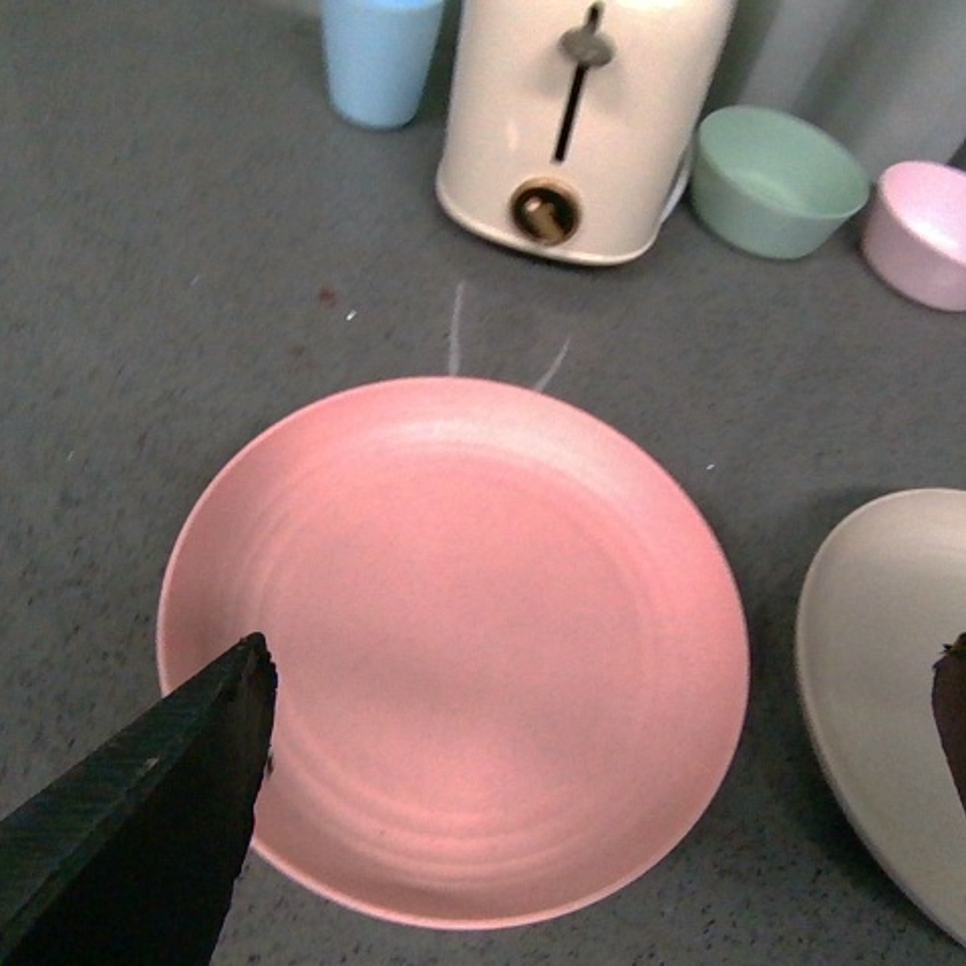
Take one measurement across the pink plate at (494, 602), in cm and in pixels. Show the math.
Actual span ≈ 22.5 cm
Edge pixels: (316, 403), (603, 895)
Apparent span = √((603 - 316)² + (895 - 403)²) = 570 px
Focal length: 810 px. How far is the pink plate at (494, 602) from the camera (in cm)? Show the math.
Depth = focal length · actual span / apparent span = 810 · 22.5 / 570 = 32.0 cm
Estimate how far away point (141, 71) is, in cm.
52.0
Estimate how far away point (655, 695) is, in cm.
32.0
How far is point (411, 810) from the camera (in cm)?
27.7
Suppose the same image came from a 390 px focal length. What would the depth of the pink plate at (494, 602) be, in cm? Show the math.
Depth = focal length · actual span / apparent span = 390 · 22.5 / 570 = 15.4 cm
